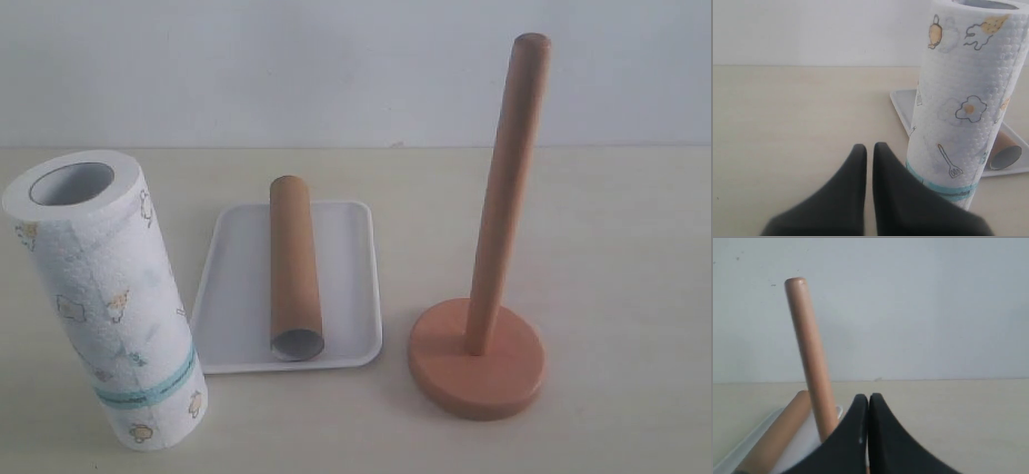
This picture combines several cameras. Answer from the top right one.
Prompt: How far is the roll at column 965, row 103 from where the fingertips are?
Response: 10.8 cm.

